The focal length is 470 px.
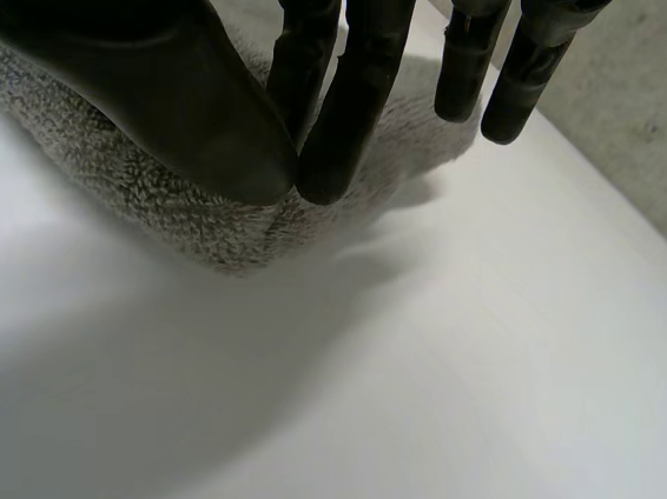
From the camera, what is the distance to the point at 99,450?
190 millimetres

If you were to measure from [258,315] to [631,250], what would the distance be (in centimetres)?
45.7

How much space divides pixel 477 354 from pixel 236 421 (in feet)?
0.56

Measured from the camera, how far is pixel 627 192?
61.2 cm

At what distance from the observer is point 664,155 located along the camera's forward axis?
22.89 inches

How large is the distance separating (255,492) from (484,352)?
181mm

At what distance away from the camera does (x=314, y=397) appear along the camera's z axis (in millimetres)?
245

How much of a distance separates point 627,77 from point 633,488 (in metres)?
0.50

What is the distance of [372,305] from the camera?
0.30 m

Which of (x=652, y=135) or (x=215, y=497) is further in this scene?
(x=652, y=135)

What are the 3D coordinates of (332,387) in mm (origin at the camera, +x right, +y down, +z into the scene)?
(0, 75, 253)

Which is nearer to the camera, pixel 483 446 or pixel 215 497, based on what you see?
pixel 215 497

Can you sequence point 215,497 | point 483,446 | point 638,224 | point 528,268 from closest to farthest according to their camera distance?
point 215,497 < point 483,446 < point 528,268 < point 638,224

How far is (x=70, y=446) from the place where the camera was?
186 millimetres

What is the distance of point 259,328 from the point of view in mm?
251

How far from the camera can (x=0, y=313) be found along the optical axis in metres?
0.20

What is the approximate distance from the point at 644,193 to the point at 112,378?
0.65 meters

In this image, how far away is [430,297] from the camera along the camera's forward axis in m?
0.33

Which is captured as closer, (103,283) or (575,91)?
(103,283)

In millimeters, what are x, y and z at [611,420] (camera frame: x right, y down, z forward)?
(197, 122, 335)

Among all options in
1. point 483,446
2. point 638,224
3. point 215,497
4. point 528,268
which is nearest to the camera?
point 215,497

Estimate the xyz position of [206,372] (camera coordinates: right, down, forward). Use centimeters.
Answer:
(-6.2, 6.0, 22.6)

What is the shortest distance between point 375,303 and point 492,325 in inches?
3.79
